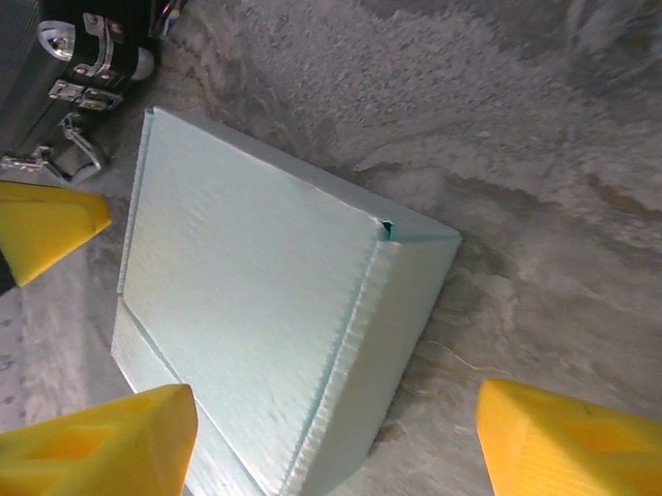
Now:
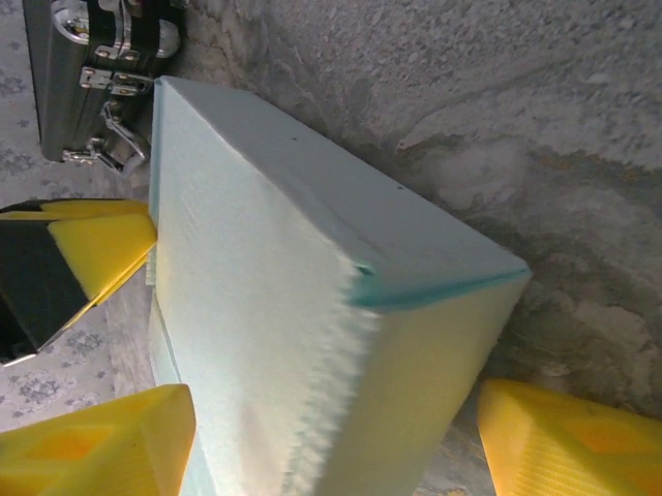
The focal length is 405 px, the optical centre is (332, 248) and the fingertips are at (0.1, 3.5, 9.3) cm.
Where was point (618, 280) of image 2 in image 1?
[495, 257]
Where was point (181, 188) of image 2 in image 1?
[182, 196]
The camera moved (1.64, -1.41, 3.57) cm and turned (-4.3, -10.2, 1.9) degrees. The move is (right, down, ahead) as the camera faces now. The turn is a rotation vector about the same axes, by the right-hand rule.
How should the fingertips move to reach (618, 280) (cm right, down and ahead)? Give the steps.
In image 1: (495, 257)
Lens distortion: small
Corrected for the turn = (495, 257) rotated by (4.3, 10.2, -1.9) degrees = (586, 219)
Parallax in y = 219 - 280 = -61 px
Pixels from centre = 219 - 248 = -29 px
Depth = (focal length * move down - pixels from centre * move ahead) / parallax = (405 * (-1.41) - (-29) * 3.57) / (-61) = (-571.05 - (-103.53)) / (-61) = -467.52 / (-61) = 7.7 cm
Right of the camera = (x - centre x) * depth / focal length = (618 - 332) * 7.7 / 405 = 5.4 cm
Down from the camera = (y - centre y) * depth / focal length = (280 - 248) * 7.7 / 405 = 0.6 cm
From the fingertips = (right, down, depth) - fingertips = (5.4, 0.6, 7.7) - (0.1, 3.5, 9.3) = (5.3, -2.9, -1.6) cm
Is that point where the fingertips would close? no
